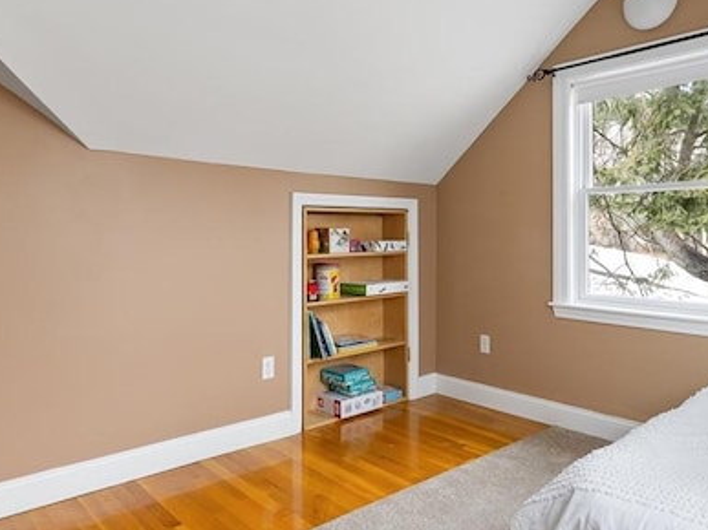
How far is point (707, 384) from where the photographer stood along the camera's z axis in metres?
2.34

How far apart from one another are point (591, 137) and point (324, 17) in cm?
164

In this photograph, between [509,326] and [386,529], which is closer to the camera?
[386,529]

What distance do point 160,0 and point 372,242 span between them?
1927 mm

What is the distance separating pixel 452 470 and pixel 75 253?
6.26 ft

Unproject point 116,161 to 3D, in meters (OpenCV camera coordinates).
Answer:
(-1.03, -0.47, 2.52)

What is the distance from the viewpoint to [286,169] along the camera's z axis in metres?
2.99

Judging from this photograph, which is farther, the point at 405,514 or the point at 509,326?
the point at 509,326

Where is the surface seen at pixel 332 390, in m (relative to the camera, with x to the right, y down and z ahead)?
(-0.11, 0.75, 3.35)

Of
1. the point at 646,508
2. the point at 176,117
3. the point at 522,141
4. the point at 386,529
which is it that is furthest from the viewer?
the point at 522,141

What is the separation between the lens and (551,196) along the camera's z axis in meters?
2.94

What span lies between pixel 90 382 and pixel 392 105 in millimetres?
1907

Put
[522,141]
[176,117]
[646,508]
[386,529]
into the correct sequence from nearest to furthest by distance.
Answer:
[646,508] → [386,529] → [176,117] → [522,141]

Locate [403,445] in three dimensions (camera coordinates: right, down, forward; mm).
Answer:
(274, 929, 2835)

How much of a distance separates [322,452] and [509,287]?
1427 mm

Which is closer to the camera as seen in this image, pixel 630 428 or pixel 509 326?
pixel 630 428

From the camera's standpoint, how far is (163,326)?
2.68m

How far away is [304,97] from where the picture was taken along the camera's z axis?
255 centimetres

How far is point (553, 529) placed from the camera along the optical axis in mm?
1397

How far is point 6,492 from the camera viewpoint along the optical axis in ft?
7.60

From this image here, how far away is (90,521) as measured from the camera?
7.38 ft

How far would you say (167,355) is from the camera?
8.86 feet

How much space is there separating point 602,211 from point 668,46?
90 cm
